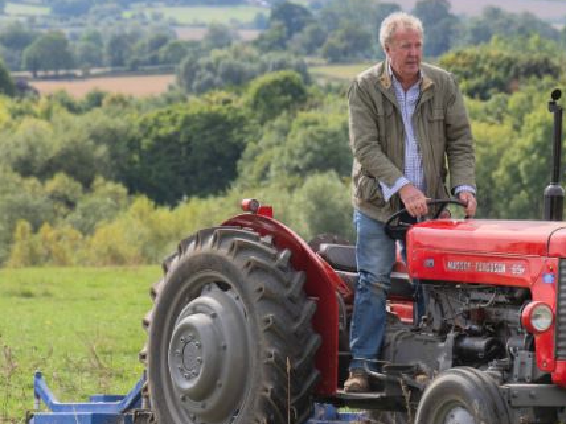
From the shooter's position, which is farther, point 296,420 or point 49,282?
point 49,282

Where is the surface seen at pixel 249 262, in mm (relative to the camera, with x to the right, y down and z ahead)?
(-225, 336, 12015)

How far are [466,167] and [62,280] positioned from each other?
23.6 meters

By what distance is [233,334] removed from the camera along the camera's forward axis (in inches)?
476

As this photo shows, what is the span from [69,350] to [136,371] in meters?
2.53

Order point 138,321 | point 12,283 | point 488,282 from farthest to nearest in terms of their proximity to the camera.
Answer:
point 12,283 > point 138,321 > point 488,282

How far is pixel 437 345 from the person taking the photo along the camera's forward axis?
1176 cm

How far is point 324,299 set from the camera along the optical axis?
1209cm

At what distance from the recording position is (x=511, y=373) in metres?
11.3

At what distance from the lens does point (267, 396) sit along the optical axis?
11.7 metres

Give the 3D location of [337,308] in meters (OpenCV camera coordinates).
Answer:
(0.36, 0.64, 11.96)

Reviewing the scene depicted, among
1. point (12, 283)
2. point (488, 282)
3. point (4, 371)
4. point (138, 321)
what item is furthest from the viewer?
point (12, 283)

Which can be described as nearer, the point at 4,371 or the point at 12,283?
the point at 4,371

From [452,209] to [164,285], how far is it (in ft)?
47.2

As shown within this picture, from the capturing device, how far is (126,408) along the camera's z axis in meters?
13.2

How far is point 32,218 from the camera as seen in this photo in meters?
78.2

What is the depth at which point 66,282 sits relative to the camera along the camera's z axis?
35023 mm

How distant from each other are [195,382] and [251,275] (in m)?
0.91

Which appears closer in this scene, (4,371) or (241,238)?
(241,238)

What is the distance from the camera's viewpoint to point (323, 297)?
1211 cm

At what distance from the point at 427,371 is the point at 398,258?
34.0 inches

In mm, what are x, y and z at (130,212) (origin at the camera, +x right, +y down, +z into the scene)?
(-6700, 2, 78662)

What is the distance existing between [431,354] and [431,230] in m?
0.81
